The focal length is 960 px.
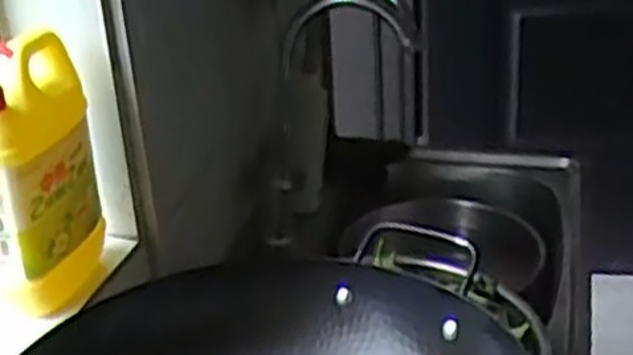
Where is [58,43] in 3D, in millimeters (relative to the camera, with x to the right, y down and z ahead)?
(-219, -114, 813)

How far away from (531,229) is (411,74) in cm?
87.5

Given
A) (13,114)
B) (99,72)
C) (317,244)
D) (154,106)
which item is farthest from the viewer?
(317,244)

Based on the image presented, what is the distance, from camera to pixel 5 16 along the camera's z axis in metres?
0.875

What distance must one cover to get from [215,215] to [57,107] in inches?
16.59

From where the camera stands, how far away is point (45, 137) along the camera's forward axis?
2.548 ft

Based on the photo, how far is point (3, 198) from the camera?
2.493ft

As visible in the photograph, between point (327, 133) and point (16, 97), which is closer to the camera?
point (16, 97)

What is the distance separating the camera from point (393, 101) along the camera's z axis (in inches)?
88.69

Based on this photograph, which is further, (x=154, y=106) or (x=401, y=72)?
(x=401, y=72)

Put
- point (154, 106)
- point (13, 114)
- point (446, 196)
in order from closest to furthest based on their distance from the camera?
1. point (13, 114)
2. point (154, 106)
3. point (446, 196)

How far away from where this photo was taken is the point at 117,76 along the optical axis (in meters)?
0.867

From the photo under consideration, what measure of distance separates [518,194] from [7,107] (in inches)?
31.86

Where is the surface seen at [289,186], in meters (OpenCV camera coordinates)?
(-0.033, 0.011, 1.181)

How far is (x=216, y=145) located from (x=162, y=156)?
7.1cm

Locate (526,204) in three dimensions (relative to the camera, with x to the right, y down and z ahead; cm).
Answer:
(29.0, 3.8, 134.5)

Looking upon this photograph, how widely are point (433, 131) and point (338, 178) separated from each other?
1.083 metres

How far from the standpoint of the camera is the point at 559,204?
4.357 ft

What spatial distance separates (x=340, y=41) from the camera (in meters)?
1.966

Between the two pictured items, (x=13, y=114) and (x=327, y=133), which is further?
(x=327, y=133)

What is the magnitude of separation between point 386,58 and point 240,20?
1022mm

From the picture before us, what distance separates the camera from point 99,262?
0.920m

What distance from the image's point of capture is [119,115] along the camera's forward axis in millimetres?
885
